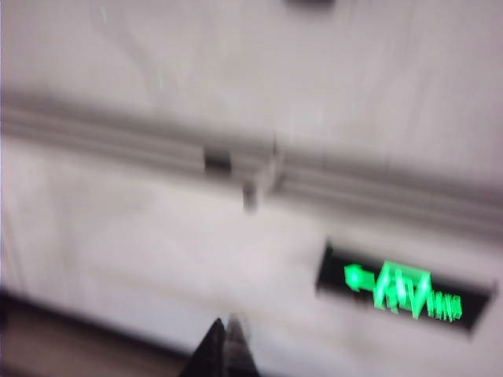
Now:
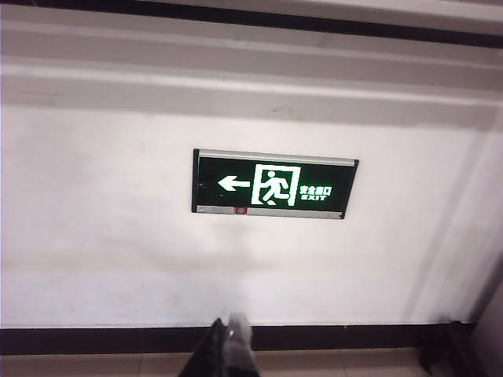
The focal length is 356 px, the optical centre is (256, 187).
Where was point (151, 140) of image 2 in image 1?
[292, 221]
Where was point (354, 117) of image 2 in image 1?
[502, 242]
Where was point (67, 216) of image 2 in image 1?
[213, 262]
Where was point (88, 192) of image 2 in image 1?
[232, 249]
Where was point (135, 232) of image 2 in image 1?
[262, 288]
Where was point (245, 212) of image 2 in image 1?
[364, 299]
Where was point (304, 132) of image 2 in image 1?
[443, 244]
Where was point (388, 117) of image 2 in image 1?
out of view
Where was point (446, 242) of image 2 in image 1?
out of view
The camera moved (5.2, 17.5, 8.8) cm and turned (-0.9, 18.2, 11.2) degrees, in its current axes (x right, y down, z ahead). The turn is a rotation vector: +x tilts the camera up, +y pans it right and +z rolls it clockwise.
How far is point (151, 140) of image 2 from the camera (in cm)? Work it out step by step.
Match in image 1: (292, 221)
Lens distortion: small
Without the rotation = (292, 221) rotated by (0.9, -18.2, -11.2) degrees = (184, 219)
Shift in y = 219 - 140 = 79 px
Pixels from centre = 219 - 187 = 32 px
Depth = (focal length * move down - pixels from centre * move ahead) / shift = (356 * 17.5 - 32 * 8.8) / 79 = (6230 - 281.6) / 79 = 5948.4 / 79 = 75.3 cm
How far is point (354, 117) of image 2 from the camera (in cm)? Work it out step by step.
Match in image 1: (502, 242)
Lens distortion: small
Without the rotation = (502, 242) rotated by (0.9, -18.2, -11.2) degrees = (366, 197)
Shift in y = 197 - 117 = 80 px
Pixels from centre = 197 - 187 = 10 px
Depth = (focal length * move down - pixels from centre * move ahead) / shift = (356 * 17.5 - 10 * 8.8) / 80 = (6230 - 88) / 80 = 6142 / 80 = 76.8 cm
